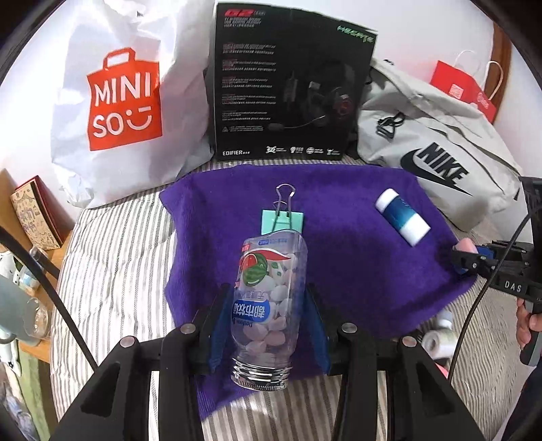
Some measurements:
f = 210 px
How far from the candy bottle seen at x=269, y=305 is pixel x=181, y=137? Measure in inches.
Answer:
8.4
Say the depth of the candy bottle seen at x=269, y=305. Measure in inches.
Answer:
3.6
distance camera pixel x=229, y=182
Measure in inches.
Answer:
8.9
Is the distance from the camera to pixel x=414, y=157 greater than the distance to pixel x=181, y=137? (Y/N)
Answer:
Y
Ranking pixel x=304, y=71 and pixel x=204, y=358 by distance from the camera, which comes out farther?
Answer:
pixel x=304, y=71
